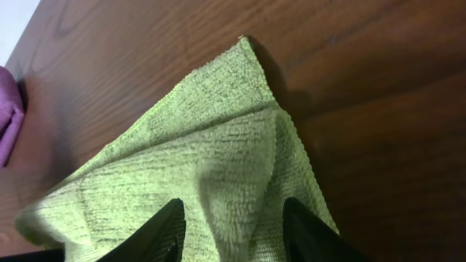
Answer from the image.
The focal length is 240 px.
**In this picture, the purple cloth at <12, 112> is left of the gripper or right? Answer in a sentence.**
Measured against the claw, the purple cloth at <12, 112> lies left.

**Sideways, where's the green cloth at <211, 152> compared to the fingertips? Answer in a sentence.**
The side-to-side move that centers the gripper on the green cloth at <211, 152> is 0.8 centimeters left.

**How far is the green cloth at <211, 152> beyond where the jaws currently end, along the gripper axis? Answer in a sentence.**
The approach-axis offset between the TCP and the green cloth at <211, 152> is 1.8 centimeters.

**tcp to the purple cloth at <12, 112> along the approach axis, how far
Answer in a sentence.**
The gripper's remaining advance to be level with the purple cloth at <12, 112> is 25.8 centimeters.

**Up or down in the image to point at the green cloth at <211, 152>? Answer in a sentence.**
To line up on the green cloth at <211, 152>, the camera view shows the gripper should go up.

